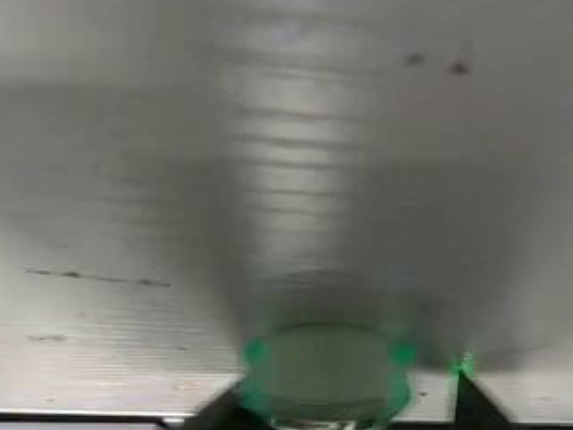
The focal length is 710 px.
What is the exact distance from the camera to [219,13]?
0.041 meters

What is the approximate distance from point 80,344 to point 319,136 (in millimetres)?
90

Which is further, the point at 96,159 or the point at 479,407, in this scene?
the point at 479,407

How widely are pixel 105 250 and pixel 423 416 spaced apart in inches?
6.54

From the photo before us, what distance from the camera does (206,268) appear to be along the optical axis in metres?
0.085

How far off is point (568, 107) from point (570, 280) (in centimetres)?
4.2

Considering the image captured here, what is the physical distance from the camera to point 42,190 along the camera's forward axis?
0.214ft

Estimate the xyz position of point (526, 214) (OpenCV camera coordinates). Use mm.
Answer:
(22, 0, 64)

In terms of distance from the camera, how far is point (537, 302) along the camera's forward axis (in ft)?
0.302

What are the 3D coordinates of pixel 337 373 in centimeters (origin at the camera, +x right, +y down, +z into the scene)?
(0.8, 2.4, 10.6)

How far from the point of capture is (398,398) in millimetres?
111

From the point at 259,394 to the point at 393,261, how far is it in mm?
41

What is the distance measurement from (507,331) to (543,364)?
0.031 metres

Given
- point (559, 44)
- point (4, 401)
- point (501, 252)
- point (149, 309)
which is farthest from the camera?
point (4, 401)

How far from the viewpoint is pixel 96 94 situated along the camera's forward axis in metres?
0.050

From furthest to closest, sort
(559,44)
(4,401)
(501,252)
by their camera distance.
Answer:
(4,401) → (501,252) → (559,44)

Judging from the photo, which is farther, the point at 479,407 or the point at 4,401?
the point at 4,401

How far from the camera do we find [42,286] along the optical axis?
0.094m

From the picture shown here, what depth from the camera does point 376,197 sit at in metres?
0.063

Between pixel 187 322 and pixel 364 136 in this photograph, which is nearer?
pixel 364 136

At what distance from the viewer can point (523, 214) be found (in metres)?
0.064

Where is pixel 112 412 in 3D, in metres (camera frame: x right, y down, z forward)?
(-0.056, 0.064, 0.232)
